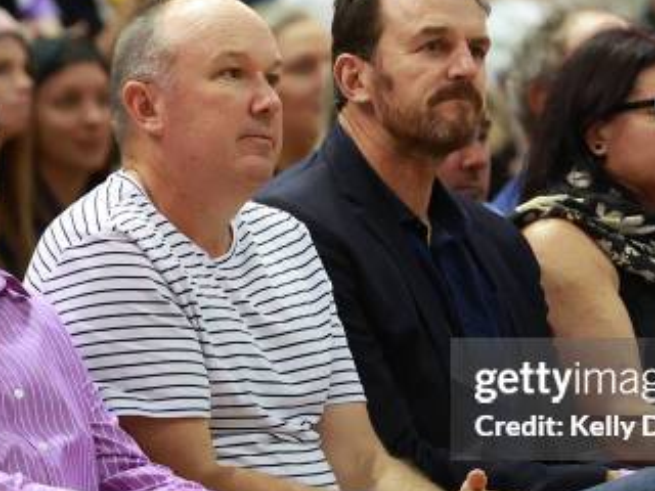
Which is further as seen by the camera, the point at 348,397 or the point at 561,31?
the point at 561,31

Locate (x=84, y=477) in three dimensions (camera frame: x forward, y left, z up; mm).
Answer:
(8539, 418, -401)

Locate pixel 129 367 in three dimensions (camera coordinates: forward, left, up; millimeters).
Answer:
(9117, 364, -224)

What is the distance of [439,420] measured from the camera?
1033 cm

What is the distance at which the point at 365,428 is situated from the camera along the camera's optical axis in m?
9.89

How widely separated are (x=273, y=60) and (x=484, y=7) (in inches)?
47.3

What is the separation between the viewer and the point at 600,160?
1132cm

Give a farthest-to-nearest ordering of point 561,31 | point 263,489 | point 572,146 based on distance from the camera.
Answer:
point 561,31, point 572,146, point 263,489

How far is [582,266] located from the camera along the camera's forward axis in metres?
11.0

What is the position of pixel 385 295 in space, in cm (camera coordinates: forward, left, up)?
(1027, -12, -10)

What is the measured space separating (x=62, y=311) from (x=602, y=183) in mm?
2381

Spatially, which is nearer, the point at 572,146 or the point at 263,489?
the point at 263,489

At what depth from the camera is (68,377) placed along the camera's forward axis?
28.3ft

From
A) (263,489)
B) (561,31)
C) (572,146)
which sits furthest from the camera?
(561,31)

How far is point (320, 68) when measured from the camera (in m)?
15.0

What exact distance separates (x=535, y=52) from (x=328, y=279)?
11.8 feet

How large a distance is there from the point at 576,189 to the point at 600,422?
3.46 feet

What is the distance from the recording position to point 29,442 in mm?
8313

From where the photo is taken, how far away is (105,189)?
9.58 metres

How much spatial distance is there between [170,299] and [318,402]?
0.59 m

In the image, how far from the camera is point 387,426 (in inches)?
399

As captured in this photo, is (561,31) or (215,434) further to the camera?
(561,31)

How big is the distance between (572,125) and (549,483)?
1.53 metres
